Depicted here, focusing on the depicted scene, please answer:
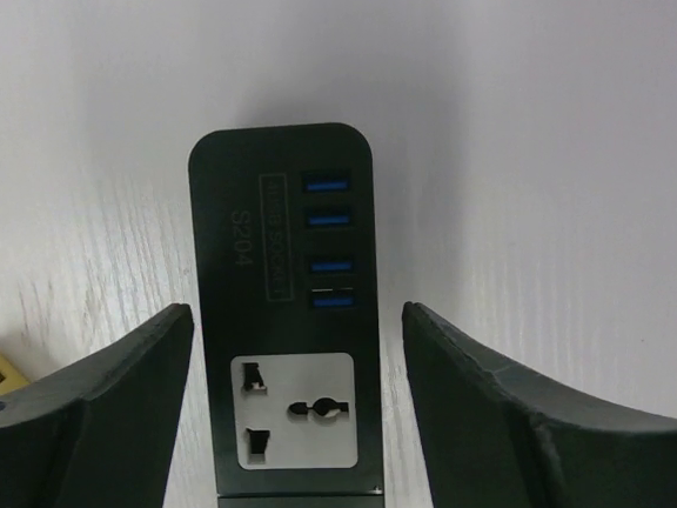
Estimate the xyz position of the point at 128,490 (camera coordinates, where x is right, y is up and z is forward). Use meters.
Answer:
(-0.039, -0.044, 0.092)

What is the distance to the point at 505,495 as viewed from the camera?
76mm

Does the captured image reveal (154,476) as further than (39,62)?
No

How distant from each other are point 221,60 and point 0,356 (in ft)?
0.426

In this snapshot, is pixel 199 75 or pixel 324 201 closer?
pixel 324 201

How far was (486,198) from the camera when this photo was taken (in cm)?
16.9

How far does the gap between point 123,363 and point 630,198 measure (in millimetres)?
160

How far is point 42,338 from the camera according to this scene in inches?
6.85

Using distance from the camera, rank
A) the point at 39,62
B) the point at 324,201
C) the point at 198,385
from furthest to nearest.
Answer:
1. the point at 198,385
2. the point at 39,62
3. the point at 324,201

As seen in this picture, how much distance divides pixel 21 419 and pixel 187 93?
0.118m

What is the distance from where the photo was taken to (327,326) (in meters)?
0.138

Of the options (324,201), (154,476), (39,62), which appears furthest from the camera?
(39,62)

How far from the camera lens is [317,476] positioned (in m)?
0.143

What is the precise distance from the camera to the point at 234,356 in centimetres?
13.8

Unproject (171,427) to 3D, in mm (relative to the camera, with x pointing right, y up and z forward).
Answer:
(-41, -42, 121)

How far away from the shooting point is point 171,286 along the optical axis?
0.562ft

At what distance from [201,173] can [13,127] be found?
0.078m

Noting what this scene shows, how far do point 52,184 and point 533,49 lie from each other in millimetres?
159

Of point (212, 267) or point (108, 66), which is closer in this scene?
point (212, 267)

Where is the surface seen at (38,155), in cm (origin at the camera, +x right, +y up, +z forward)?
(-9.9, 3.2, 16.0)

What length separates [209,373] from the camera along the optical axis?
0.139 meters

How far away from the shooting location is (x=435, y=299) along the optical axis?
0.175 metres
